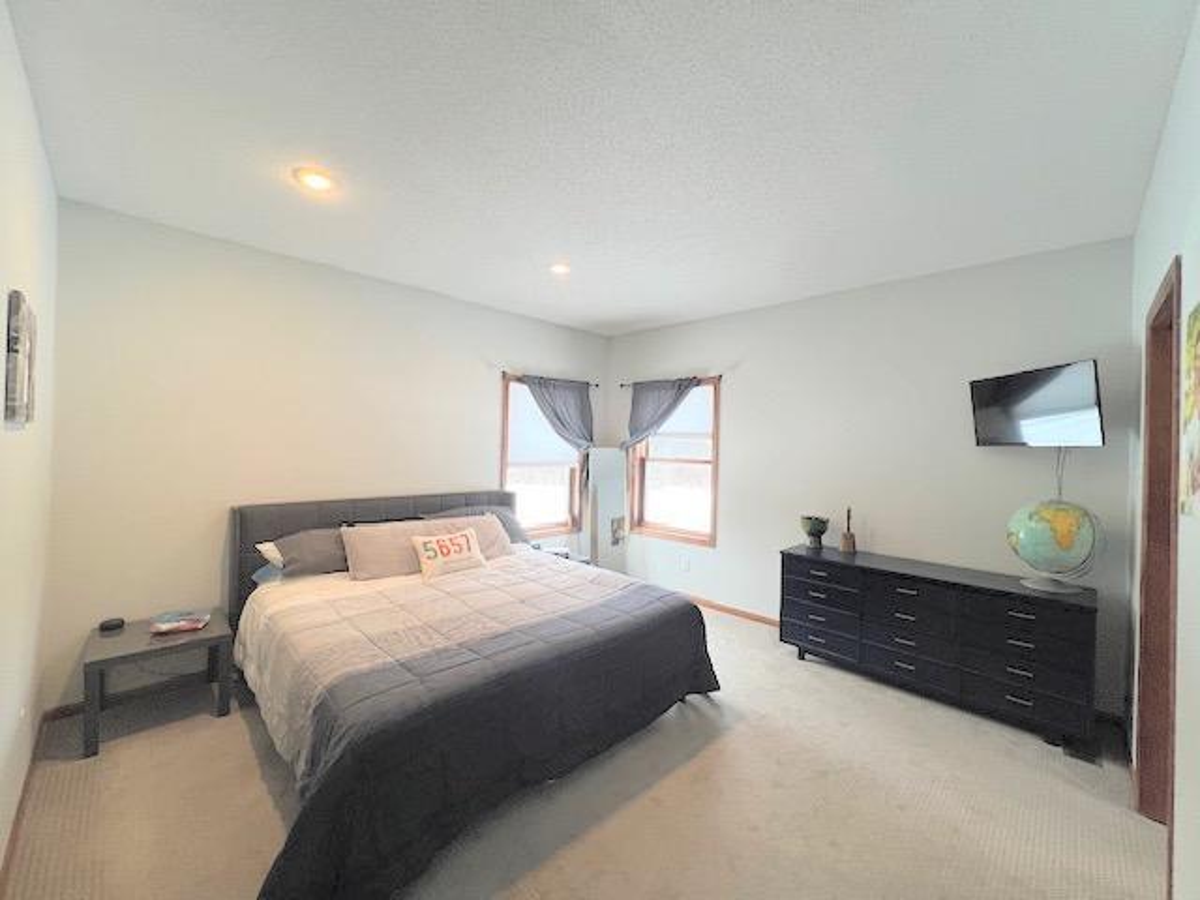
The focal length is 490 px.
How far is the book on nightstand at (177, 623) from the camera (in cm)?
259.2
